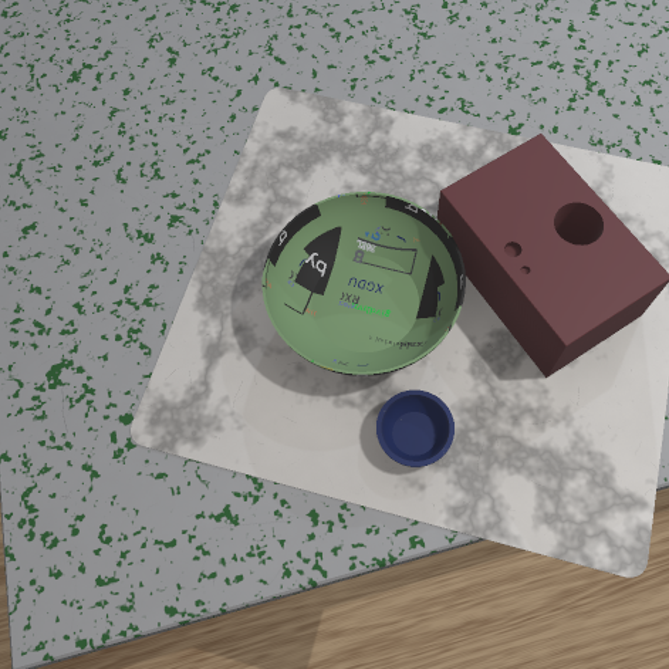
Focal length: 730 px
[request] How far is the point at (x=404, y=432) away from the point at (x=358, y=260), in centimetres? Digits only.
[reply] 15.1
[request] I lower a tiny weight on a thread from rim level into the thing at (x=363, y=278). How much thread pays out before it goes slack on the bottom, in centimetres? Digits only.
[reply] 4.4
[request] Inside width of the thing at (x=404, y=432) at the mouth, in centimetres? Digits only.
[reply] 5.0
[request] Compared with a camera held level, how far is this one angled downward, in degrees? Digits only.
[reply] 67
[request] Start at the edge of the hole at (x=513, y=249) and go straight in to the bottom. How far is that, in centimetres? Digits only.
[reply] 0.6
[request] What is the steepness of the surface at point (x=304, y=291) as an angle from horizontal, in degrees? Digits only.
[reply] 40
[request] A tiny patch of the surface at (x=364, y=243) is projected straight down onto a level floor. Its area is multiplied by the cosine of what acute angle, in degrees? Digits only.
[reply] 41
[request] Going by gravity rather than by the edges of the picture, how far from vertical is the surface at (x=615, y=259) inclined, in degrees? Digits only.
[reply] 90
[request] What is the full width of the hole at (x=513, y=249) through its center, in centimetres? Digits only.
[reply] 1.3
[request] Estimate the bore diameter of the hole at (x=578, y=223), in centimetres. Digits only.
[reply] 3.7
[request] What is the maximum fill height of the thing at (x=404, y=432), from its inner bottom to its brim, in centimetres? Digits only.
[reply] 1.8
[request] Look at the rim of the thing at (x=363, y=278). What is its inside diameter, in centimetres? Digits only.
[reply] 15.0
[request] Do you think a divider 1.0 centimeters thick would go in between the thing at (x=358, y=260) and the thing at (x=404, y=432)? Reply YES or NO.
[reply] YES
